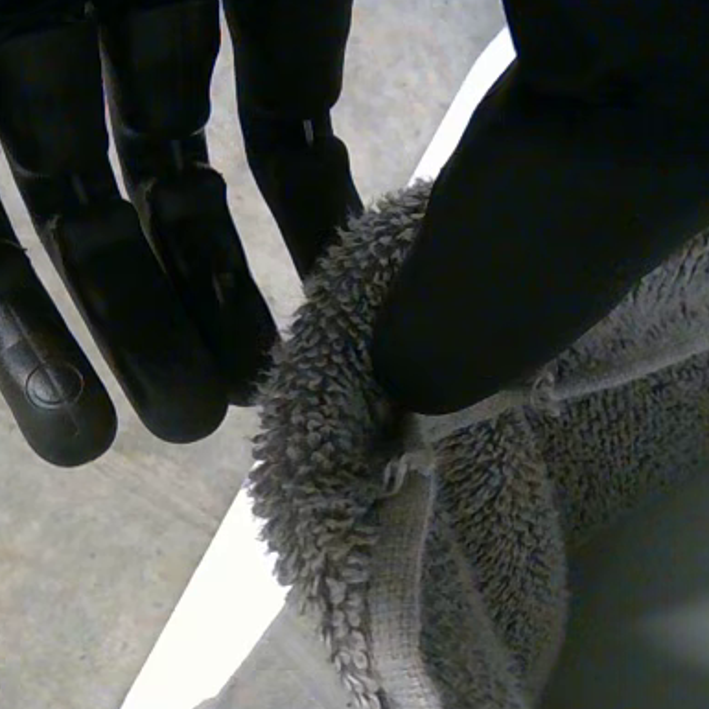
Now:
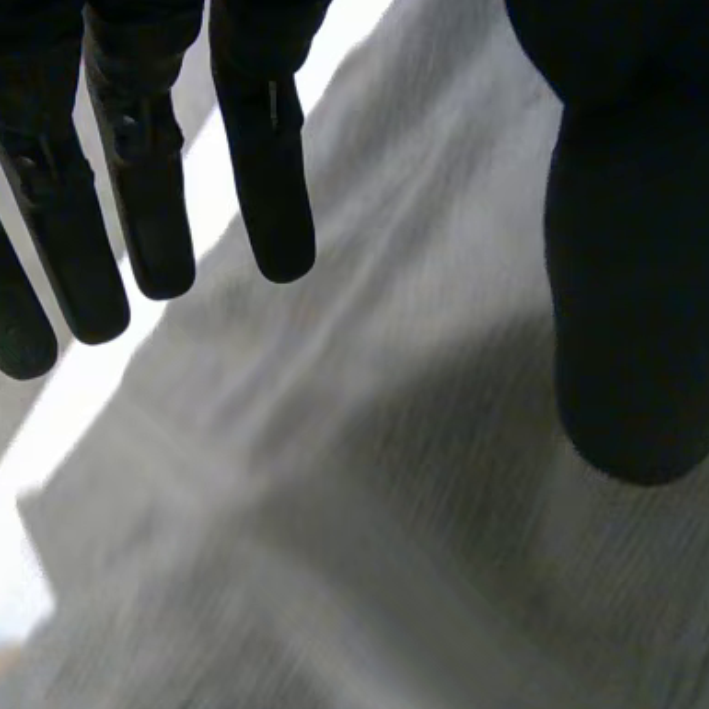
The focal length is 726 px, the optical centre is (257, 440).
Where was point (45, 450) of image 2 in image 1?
[211, 633]
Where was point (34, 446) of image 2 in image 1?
[197, 625]
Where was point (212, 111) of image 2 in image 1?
hidden
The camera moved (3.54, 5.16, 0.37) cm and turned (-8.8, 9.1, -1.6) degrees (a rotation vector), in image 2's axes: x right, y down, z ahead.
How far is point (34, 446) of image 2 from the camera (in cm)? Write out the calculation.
In image 1: (197, 625)
Lens distortion: small
Without the rotation = (197, 625) rotated by (8.8, -9.1, 1.6) degrees = (78, 510)
Parallax in y = 510 − 446 = 64 px
Pixels from centre = 510 − 440 = 70 px
Depth = (focal length × move down − pixels from centre × move ahead) ÷ parallax = (726 × 5.16 − 70 × 0.37) ÷ 64 = (3746.16 − 25.9) ÷ 64 = 3720.26 ÷ 64 = 58.1 cm
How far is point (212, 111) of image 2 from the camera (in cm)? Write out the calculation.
In image 1: hidden, so can't triangulate
Depth ≈ 71.6 cm
